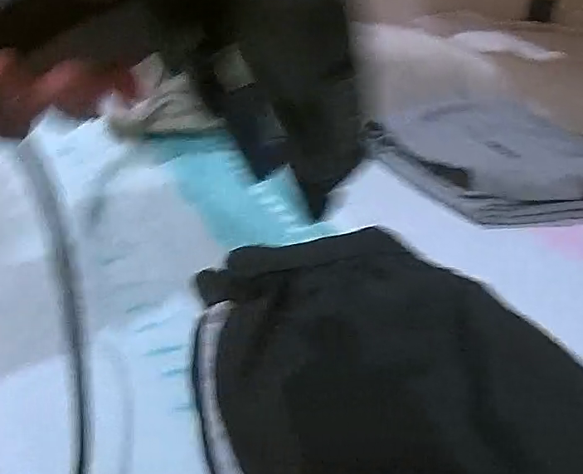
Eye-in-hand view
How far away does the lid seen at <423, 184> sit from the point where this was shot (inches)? I can't see the lid here.
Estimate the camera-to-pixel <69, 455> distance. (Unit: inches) Roughly 10.3 inches from the viewpoint.
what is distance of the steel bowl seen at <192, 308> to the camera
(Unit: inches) The camera can't see the steel bowl from here.
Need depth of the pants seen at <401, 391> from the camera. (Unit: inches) 11.9 inches from the camera.
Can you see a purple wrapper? no
